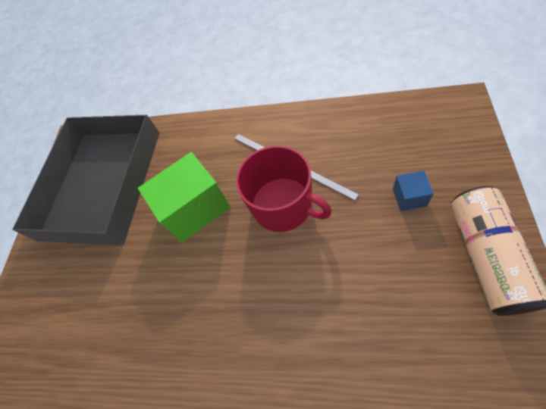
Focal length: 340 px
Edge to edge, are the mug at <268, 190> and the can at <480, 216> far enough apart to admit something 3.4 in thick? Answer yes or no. yes
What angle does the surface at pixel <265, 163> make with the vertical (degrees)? 3 deg
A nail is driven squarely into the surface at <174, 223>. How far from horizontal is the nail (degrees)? 0 deg
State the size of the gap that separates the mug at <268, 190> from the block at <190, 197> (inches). 1.1 in
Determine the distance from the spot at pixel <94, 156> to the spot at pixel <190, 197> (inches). 10.2 in
